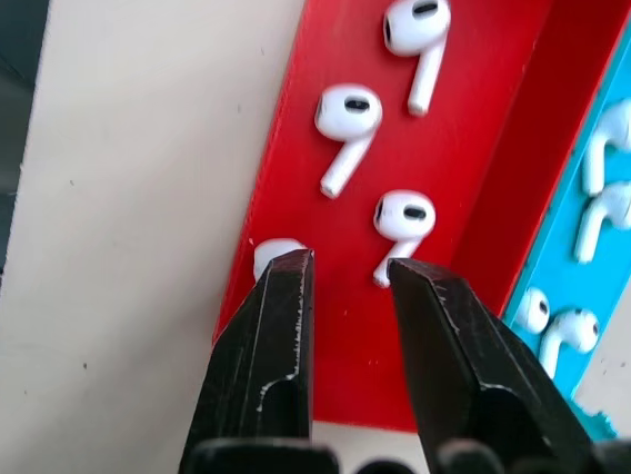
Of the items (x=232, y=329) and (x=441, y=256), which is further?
(x=441, y=256)

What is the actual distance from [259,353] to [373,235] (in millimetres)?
79

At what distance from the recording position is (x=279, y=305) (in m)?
0.072

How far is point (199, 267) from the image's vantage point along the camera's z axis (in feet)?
0.424

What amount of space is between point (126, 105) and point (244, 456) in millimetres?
99

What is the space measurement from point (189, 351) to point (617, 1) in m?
0.149

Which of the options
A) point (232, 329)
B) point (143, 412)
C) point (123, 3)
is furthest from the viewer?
point (143, 412)

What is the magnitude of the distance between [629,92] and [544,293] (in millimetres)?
71

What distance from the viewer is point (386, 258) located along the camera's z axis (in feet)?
0.452

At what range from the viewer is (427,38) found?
11.6cm

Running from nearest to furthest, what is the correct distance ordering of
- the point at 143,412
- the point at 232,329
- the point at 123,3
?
the point at 232,329
the point at 123,3
the point at 143,412

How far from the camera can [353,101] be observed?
11.8 centimetres

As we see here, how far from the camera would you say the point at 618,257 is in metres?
0.157

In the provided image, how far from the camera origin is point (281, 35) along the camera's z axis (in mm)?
118

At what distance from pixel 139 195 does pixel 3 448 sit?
0.288ft

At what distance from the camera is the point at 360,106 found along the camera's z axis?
117mm

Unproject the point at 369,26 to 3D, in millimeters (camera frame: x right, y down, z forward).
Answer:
(15, -57, 120)

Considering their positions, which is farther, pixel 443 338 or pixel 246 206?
pixel 246 206

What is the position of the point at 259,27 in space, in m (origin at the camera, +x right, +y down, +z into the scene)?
(-0.015, -0.055, 0.117)

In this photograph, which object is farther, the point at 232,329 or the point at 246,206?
the point at 246,206

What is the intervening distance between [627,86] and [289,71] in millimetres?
110

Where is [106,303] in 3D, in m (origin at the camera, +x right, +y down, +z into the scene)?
(-0.060, 0.019, 0.127)

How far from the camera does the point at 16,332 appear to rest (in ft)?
0.408
